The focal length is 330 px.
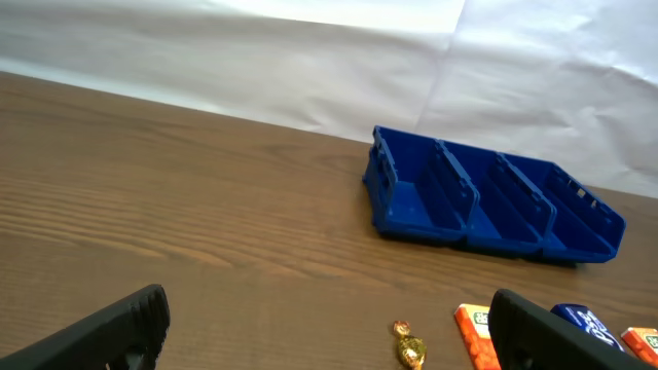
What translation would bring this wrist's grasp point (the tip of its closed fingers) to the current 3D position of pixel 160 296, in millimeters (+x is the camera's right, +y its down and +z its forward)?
(-48, -3, 1)

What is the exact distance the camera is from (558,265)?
0.426 metres

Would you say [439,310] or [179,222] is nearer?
[439,310]

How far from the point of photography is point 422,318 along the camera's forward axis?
0.307m

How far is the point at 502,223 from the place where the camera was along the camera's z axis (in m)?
0.446

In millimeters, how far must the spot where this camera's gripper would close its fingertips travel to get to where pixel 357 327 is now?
207

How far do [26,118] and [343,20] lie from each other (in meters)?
0.458

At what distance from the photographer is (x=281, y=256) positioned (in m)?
0.333

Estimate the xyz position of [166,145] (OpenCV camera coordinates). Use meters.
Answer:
(-0.215, -0.056, 0.458)

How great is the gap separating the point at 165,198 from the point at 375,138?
26.9 cm

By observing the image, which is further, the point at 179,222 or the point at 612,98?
the point at 612,98

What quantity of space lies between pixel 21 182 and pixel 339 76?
1.421 ft

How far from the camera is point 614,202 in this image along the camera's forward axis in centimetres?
63.8

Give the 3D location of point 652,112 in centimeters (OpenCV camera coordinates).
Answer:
(59.4, -13.2, 59.5)

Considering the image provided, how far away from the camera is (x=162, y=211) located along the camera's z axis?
35.0 cm

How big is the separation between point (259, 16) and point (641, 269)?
25.84 inches

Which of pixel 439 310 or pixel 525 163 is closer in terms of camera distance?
pixel 439 310

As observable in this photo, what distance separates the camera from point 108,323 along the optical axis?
7.6 cm

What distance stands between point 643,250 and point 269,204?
57.5 centimetres

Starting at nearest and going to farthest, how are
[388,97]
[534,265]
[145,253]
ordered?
[145,253], [534,265], [388,97]

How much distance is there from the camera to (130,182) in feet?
1.232

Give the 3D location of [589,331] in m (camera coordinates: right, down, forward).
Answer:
(0.245, 0.133, 0.302)

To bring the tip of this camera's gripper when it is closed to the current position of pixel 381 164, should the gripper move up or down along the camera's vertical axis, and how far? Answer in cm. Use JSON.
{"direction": "up", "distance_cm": 6.2}

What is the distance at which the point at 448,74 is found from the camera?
21.55 inches

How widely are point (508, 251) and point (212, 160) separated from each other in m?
0.394

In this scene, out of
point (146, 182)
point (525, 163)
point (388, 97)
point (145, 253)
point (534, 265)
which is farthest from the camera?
point (388, 97)

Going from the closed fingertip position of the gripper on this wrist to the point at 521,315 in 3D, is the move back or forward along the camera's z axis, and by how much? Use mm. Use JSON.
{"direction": "back", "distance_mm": 19}
